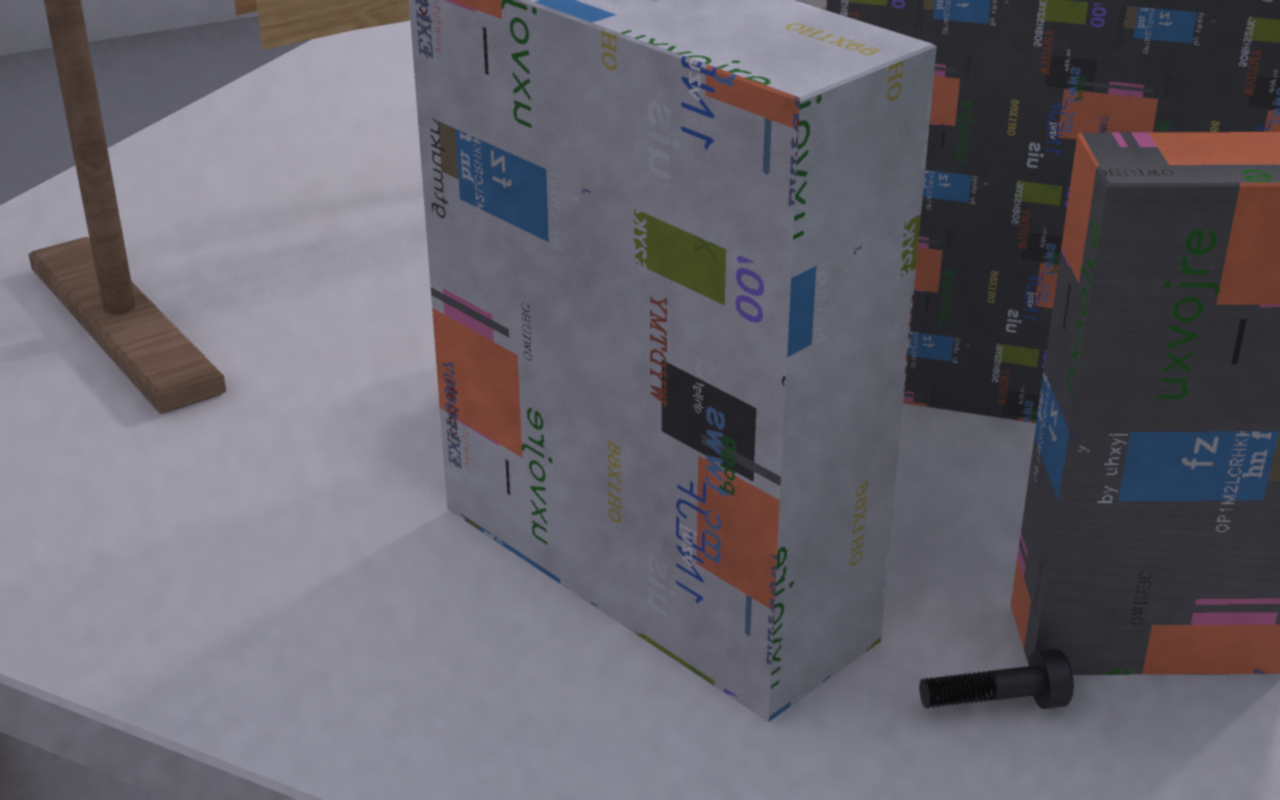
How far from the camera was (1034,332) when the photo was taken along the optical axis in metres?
0.69

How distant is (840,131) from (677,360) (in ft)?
0.31

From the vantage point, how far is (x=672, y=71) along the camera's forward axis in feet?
1.55

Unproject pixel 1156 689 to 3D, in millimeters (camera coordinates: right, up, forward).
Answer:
(172, -97, 571)

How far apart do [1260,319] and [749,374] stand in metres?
0.15

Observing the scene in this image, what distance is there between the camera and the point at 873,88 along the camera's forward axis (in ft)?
1.52

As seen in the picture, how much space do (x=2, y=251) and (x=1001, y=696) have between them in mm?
547

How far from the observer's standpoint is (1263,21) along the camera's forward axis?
1.971 feet

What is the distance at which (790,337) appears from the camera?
18.93 inches

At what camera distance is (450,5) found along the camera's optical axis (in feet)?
1.76

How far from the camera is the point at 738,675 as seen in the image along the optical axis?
0.56 m

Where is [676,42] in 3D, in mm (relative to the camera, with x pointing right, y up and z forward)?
(10, 100, 478)

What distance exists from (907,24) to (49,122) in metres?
2.71

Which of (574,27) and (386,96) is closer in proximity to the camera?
(574,27)

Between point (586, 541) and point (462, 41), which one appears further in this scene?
point (586, 541)

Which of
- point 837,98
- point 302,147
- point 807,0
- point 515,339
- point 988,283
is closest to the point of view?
point 837,98

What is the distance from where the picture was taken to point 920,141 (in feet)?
1.61
